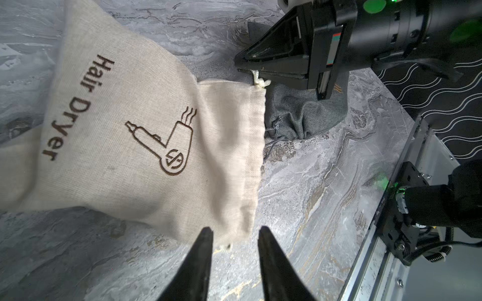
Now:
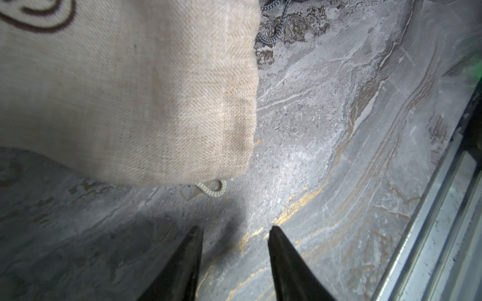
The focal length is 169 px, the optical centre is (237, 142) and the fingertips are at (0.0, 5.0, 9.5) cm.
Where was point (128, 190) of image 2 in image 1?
[178, 246]
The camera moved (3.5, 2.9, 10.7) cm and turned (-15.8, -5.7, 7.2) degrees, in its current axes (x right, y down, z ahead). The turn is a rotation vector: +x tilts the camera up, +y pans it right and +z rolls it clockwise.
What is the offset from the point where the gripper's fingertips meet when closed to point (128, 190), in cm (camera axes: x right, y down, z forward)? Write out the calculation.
Same point in image 1: (178, 246)
Lens distortion: small
Corrected for the turn = (178, 246) rotated by (15.8, 5.7, -7.2) degrees = (211, 193)
Shift in x = 211 - 128 = 83 px
Pixels from centre = 211 - 237 = -26 px
Depth = (focal length * move right - pixels from centre * move ahead) / shift = (169 * 3.5 - (-26) * 10.7) / 83 = (591.5 - (-278.2)) / 83 = 869.7 / 83 = 10.5 cm
Right of the camera: about -6.8 cm
Down from the camera: about 2.8 cm
From the fingertips = (right, down, depth) - fingertips = (-6.8, 2.8, 10.5) - (0.0, 5.0, 9.5) = (-6.8, -2.2, 1.0) cm
Would the fingertips close on that exact spot? no
